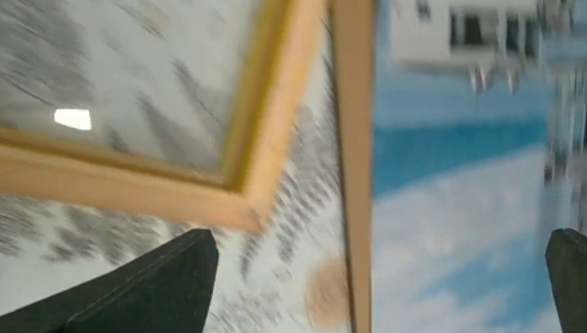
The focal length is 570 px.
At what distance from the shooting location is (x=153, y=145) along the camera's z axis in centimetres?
24.0

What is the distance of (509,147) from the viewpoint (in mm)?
355

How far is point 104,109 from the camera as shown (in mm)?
229

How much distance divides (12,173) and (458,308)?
0.837ft

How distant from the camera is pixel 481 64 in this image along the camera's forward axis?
330 mm

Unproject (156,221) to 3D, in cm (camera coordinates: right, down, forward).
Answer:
(-5.4, 2.2, 24.4)

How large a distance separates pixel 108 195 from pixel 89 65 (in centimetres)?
4.8

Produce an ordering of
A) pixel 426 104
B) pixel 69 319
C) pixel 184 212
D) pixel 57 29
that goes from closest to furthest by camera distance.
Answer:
pixel 69 319
pixel 57 29
pixel 184 212
pixel 426 104

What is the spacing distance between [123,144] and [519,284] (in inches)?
11.14

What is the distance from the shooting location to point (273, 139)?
0.822ft

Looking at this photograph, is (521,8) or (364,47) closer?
(364,47)

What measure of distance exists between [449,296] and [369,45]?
0.531 feet

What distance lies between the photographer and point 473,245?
1.144 feet

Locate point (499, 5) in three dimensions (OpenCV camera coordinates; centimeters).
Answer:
(12.5, -9.8, 33.2)

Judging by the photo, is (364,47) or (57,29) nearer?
(57,29)

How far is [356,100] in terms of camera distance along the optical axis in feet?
0.939

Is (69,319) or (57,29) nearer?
(69,319)

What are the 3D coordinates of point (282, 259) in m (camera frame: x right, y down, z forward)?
(-0.004, 0.044, 0.279)

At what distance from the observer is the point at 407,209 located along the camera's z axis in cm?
31.4

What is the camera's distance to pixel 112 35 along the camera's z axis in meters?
0.227

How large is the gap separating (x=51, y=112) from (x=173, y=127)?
0.145 feet

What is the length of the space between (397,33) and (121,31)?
0.135 metres

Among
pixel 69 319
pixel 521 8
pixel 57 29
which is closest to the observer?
pixel 69 319
